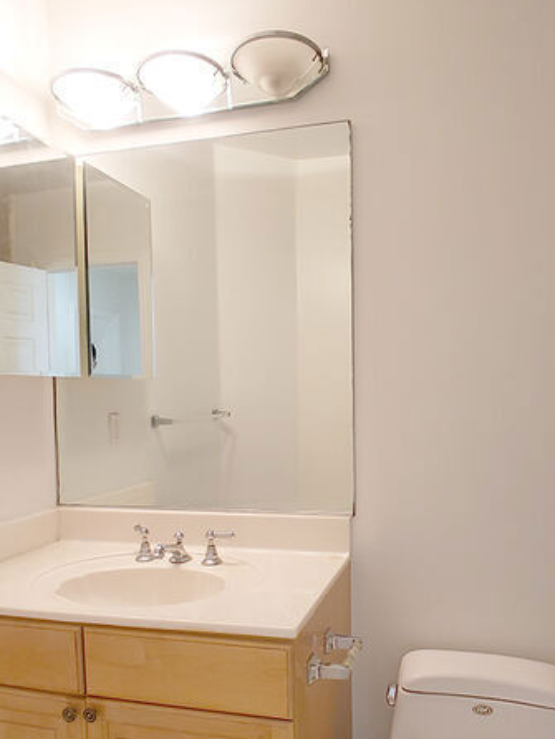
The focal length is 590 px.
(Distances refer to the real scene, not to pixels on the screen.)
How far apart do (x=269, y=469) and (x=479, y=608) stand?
0.69 meters

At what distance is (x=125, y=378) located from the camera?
73.8 inches

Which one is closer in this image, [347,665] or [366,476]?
[347,665]

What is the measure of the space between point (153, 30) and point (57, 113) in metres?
0.39

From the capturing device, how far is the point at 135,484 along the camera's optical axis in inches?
72.7

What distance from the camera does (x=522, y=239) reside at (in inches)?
58.5

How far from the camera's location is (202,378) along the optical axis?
1775 millimetres

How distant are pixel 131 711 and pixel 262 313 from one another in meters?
1.04

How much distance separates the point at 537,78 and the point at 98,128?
1261mm

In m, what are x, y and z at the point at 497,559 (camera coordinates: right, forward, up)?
(0.58, 1.47, -0.50)

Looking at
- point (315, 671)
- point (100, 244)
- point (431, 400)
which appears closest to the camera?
point (315, 671)

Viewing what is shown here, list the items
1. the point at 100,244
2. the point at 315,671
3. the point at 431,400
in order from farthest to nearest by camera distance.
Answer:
the point at 100,244 > the point at 431,400 > the point at 315,671

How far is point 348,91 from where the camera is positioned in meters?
1.65

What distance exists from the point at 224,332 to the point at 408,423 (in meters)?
0.60

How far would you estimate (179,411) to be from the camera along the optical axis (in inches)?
71.0

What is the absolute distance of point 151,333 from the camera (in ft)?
6.04

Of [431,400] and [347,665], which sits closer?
[347,665]

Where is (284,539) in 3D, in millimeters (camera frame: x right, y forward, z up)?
(22, 1621, -482)

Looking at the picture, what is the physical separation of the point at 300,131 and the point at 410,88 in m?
0.31

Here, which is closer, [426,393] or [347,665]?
[347,665]

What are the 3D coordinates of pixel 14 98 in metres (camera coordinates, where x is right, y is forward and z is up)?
(-0.75, 1.84, 0.77)

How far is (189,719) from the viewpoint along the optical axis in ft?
3.78

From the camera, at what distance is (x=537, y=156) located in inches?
58.4
